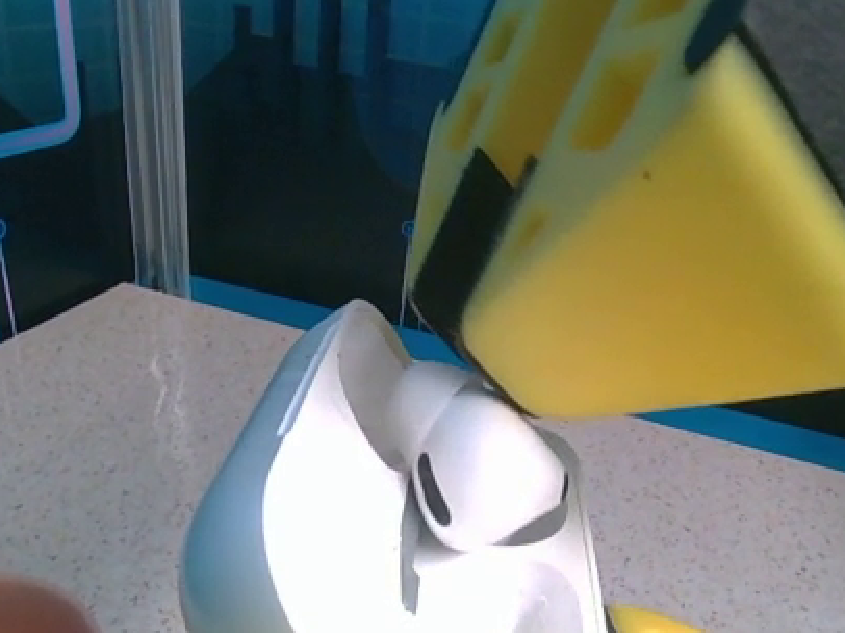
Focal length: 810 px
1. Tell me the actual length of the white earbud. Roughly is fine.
2 centimeters.
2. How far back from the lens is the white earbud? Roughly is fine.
8 centimeters.
